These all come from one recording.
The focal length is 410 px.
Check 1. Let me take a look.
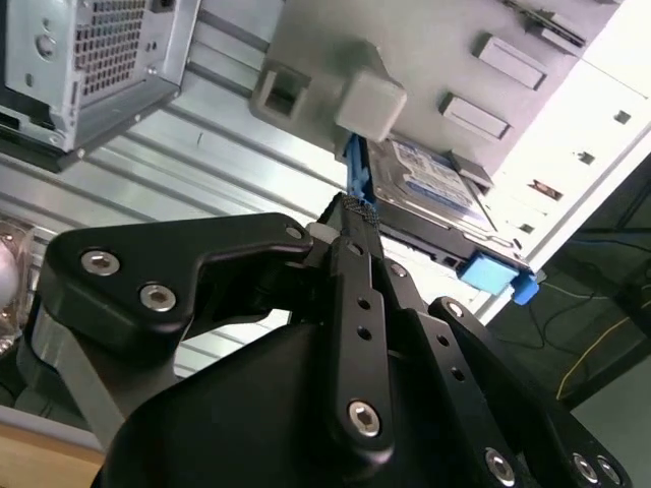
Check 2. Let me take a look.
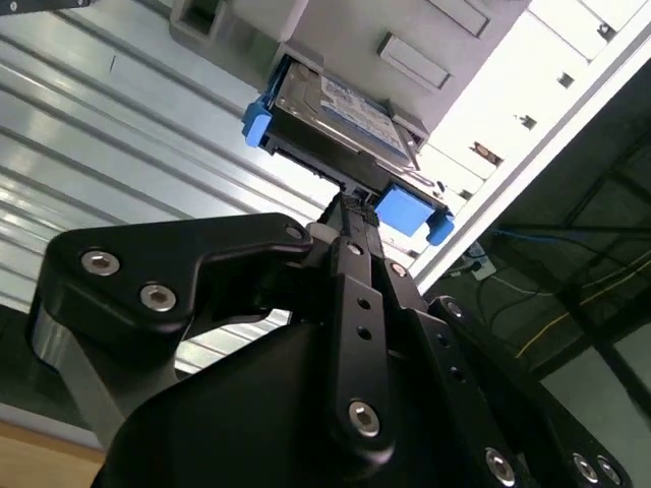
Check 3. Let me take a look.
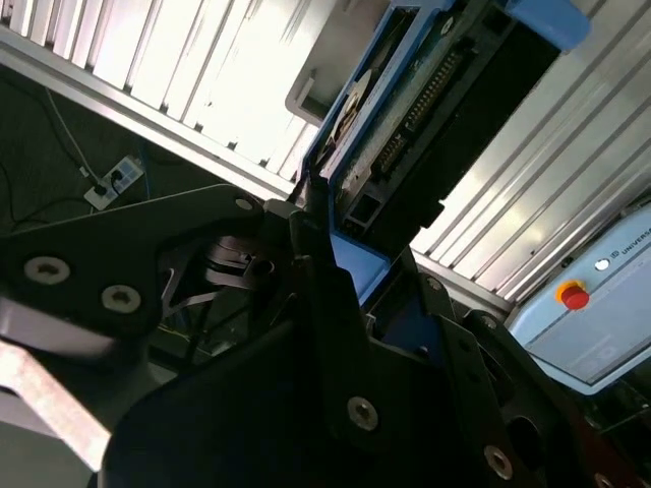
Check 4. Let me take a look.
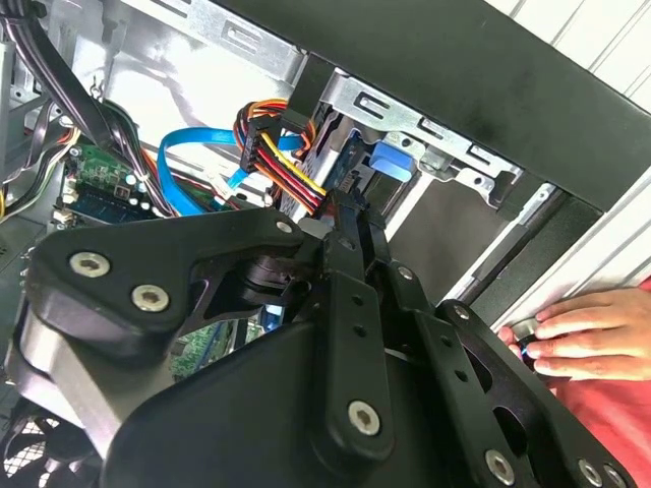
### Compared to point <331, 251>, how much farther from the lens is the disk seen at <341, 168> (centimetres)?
5.6 centimeters

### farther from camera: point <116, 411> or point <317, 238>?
Point <317, 238>

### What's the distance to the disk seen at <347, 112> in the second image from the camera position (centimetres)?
23.6 centimeters

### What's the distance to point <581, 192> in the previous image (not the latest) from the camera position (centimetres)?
48.2 centimeters

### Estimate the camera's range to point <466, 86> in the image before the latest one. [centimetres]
10.6 centimeters

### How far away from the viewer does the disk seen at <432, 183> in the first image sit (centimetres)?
26.8 centimeters

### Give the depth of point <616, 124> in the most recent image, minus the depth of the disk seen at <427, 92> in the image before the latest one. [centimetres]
2.7 centimeters

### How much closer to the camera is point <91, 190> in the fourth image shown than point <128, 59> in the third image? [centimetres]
9.2 centimeters

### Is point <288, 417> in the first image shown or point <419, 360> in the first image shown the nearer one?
Point <288, 417> in the first image shown

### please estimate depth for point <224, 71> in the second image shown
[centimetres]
31.8 centimeters

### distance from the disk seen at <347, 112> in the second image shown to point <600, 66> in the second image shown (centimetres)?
22.9 centimeters

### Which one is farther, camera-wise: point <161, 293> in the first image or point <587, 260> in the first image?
Point <587, 260> in the first image

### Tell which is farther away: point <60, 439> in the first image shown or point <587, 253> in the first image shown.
Point <587, 253> in the first image shown

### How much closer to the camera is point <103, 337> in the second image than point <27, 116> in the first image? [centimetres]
11.4 centimeters

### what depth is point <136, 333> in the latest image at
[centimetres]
6.5 centimeters

